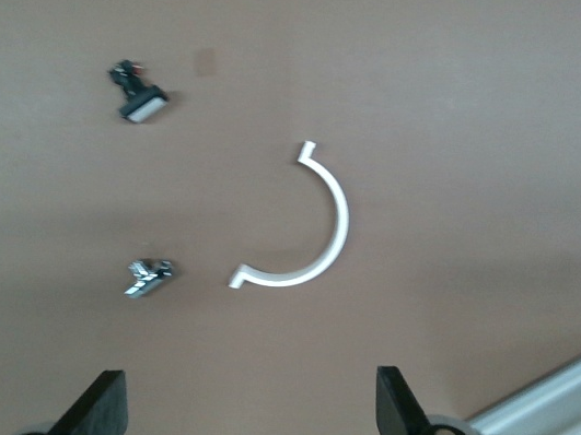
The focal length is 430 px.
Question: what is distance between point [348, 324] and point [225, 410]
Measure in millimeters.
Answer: Just about 197 millimeters.

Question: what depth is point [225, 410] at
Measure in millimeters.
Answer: It's 550 millimeters away.

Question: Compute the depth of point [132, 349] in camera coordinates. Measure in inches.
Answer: 20.8 inches, roughly.

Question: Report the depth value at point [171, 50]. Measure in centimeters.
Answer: Point [171, 50] sits about 47.1 centimeters away.

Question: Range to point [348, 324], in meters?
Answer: About 0.538 meters.

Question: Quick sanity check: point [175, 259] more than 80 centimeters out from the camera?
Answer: no

